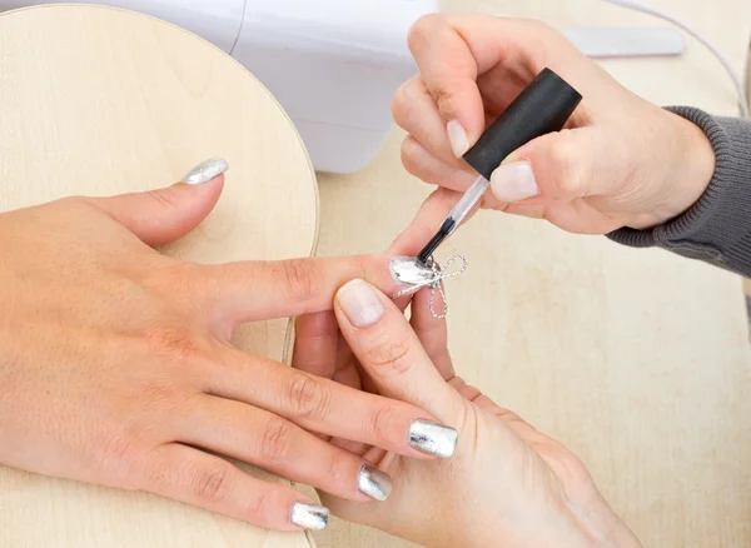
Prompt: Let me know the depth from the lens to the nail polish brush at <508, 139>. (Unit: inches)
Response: 14.9 inches from the camera.

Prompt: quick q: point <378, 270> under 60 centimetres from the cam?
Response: Yep.

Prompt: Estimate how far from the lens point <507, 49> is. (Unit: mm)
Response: Point <507, 49> sits about 426 millimetres away.

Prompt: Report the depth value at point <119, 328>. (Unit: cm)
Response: Maybe 36.1 centimetres.

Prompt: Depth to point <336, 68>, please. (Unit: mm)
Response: Close to 504 millimetres.

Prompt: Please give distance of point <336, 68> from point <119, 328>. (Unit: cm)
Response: Around 18.8 centimetres, point to point.

